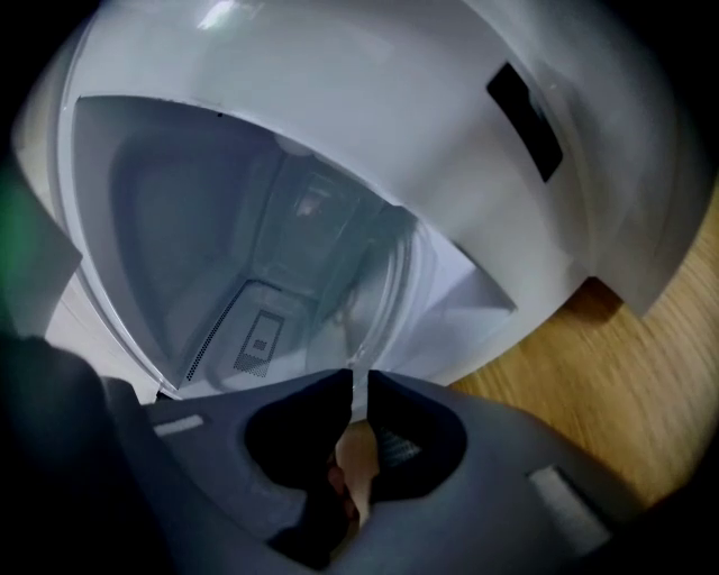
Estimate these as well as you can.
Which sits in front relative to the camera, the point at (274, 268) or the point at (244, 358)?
Should be the point at (244, 358).
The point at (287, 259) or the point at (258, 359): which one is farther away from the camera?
Probably the point at (287, 259).
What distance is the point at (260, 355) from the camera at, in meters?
Its depth is about 0.258m.
